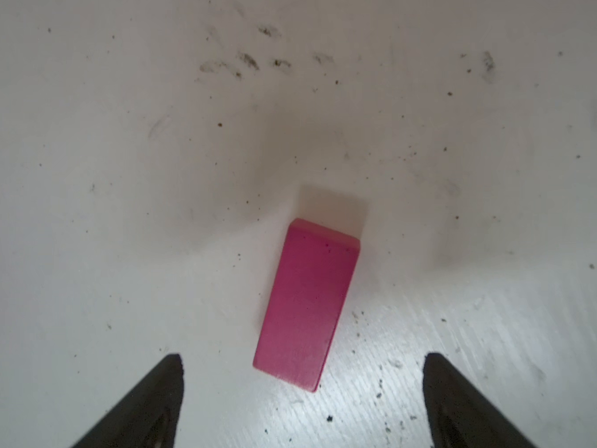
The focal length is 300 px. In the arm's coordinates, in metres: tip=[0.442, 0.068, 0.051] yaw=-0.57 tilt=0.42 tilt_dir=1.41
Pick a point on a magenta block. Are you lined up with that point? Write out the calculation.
Magenta block: pixel (307, 305)
Going straight down, the gripper lands at: (312, 333)
Offset right in the picture ≈ -0.002 m
Offset up in the picture ≈ 0.011 m
Picture right, in the arm's axes = (cos(yaw), sin(yaw)) = (cos(-0.57), sin(-0.57)) = (0.842, -0.540)
Picture up, in the arm's axes = (-sin(yaw), cos(yaw)) = (0.540, 0.842)
Move = offset right · picture right + offset up · picture up = -0.002 · (0.842, -0.540) + 0.011 · (0.540, 0.842) = (0.004, 0.010) m
Goal = tip + move = (0.442, 0.068) + (0.004, 0.010) = (0.446, 0.078) m
Distance to move = √(0.004² + 0.010²) = 0.011 m
Lined up (within 0.02 m)? 0.011 < 0.02, so yes
